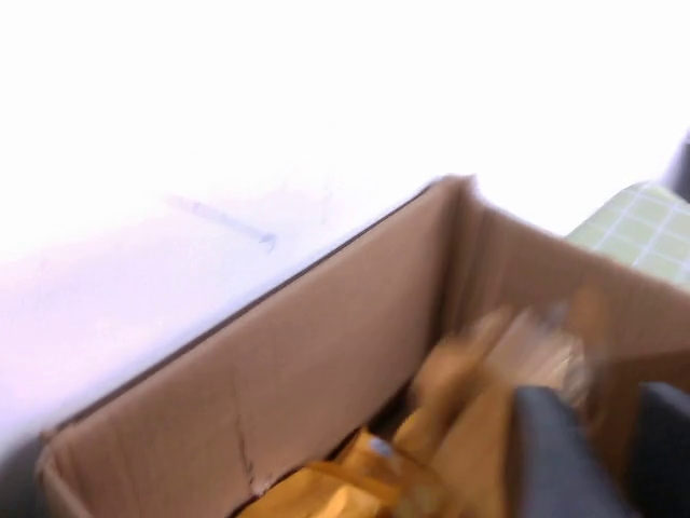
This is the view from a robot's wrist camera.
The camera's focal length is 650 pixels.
is point (x=671, y=425) closer than 70 millimetres to the camera

No.

How far off is point (x=526, y=436) from point (x=539, y=399)?

Approx. 11 millimetres.

For this image, is point (x=664, y=216) less than 500 millimetres away from the camera?

No.

